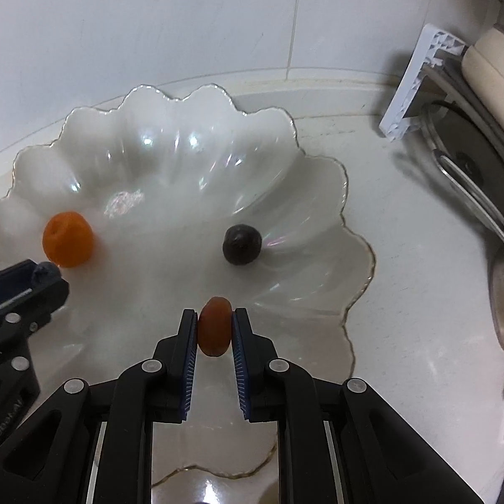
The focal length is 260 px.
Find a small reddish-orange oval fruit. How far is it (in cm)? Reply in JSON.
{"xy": [214, 328], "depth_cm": 11.3}
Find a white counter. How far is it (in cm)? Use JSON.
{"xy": [420, 294], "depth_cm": 18.1}
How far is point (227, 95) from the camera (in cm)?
18.5
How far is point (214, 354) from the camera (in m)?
0.114
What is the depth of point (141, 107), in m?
0.196
